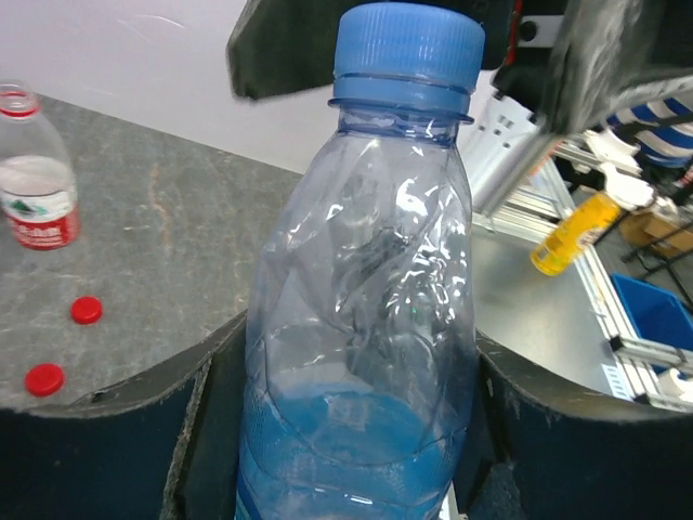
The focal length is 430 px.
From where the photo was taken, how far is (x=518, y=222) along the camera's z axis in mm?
930

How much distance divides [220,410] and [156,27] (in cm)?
73.7

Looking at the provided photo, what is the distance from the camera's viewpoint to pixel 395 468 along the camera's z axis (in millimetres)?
91

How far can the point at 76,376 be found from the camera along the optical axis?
0.440 m

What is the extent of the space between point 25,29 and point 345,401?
0.854 meters

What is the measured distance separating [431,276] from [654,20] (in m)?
0.081

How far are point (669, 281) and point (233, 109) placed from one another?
2.885 meters

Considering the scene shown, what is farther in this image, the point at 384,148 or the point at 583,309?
the point at 583,309

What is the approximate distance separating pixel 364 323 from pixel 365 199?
1.04 inches

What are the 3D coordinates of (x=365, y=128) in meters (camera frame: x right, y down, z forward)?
(0.003, -0.030, 0.095)

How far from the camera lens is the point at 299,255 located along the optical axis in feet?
0.310

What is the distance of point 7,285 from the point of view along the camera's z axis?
1.555ft

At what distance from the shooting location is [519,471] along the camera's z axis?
0.066 meters

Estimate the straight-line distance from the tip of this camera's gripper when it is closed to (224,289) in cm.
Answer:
45.5

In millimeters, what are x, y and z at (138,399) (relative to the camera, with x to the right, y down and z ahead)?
(-37, 23, 72)

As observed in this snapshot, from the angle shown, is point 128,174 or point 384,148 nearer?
point 384,148

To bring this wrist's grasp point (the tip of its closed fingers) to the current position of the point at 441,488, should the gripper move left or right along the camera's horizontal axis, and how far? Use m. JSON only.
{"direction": "right", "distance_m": 0.023}

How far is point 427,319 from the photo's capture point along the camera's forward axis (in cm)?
9.1

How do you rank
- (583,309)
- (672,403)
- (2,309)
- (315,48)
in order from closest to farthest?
(315,48) → (2,309) → (672,403) → (583,309)

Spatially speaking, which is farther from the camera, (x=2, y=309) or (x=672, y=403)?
(x=672, y=403)

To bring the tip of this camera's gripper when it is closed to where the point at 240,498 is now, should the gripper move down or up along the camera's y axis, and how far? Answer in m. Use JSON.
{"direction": "down", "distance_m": 0.041}

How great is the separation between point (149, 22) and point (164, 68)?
0.229 ft

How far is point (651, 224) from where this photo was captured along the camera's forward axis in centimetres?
254.9

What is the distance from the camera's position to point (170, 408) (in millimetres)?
69

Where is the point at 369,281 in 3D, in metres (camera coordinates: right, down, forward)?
(0.004, 0.004, 0.090)

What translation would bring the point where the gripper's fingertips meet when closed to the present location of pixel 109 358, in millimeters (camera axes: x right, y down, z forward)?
(-267, 88, 314)

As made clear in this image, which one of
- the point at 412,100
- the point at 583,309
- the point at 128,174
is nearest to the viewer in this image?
the point at 412,100
